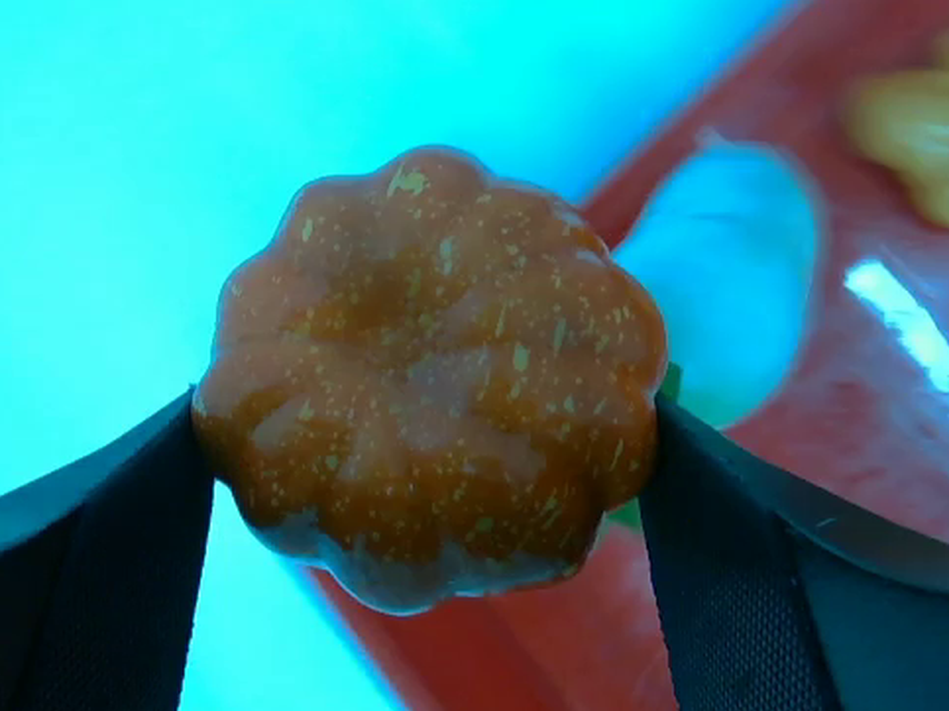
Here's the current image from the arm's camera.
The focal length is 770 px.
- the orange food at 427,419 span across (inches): 3.1
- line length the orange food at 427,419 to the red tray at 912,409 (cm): 26.7
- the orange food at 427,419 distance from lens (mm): 121
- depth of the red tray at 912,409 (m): 0.305
